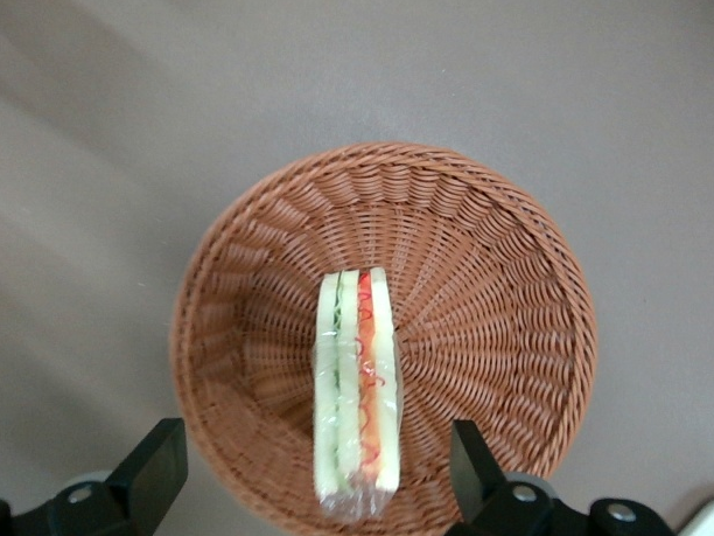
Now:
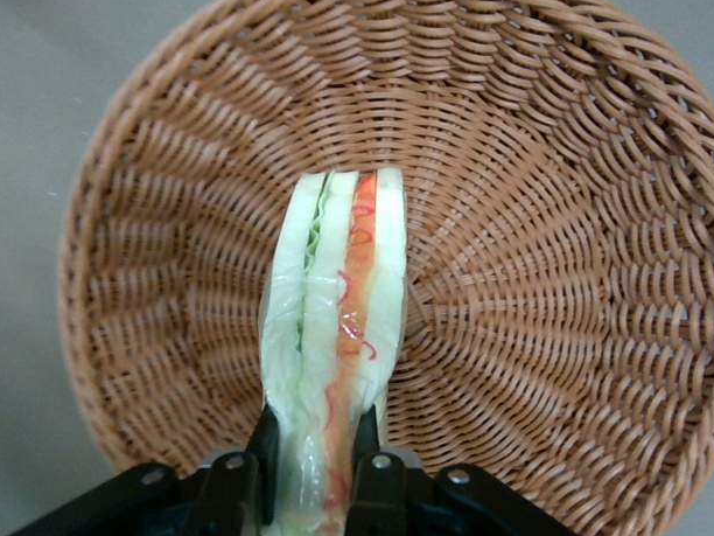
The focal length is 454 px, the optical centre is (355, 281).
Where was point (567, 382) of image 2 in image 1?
[497, 383]
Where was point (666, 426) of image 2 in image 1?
[553, 405]
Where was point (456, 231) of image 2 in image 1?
[420, 296]
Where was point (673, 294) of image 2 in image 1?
[550, 325]
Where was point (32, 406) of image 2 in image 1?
[128, 435]
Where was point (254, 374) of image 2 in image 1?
[293, 397]
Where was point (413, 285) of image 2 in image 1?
[395, 330]
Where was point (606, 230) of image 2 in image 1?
[511, 286]
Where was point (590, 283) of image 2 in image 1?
[505, 320]
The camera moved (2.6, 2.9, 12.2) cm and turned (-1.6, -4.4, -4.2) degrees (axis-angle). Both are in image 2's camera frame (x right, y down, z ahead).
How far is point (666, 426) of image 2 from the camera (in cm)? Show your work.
In image 1: (553, 405)
Lens distortion: small
With the camera's turn undone = (553, 405) rotated by (1.6, 4.4, 4.2) degrees = (585, 412)
Shift in x = 585 - 666 = -81 px
Pixels from centre = 585 - 355 = 230 px
Depth = (focal length * move right - pixels from centre * move ahead) / shift = (454 * 2.6 - 230 * 12.2) / (-81) = (1180.4 - 2806) / (-81) = -1625.6 / (-81) = 20.1 cm
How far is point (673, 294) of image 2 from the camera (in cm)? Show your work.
In image 1: (550, 325)
Lens distortion: small
With the camera's turn undone = (550, 325) rotated by (1.6, 4.4, 4.2) degrees = (589, 330)
Shift in x = 589 - 673 = -84 px
Pixels from centre = 589 - 355 = 234 px
Depth = (focal length * move right - pixels from centre * move ahead) / shift = (454 * 2.6 - 234 * 12.2) / (-84) = (1180.4 - 2854.8) / (-84) = -1674.4 / (-84) = 19.9 cm
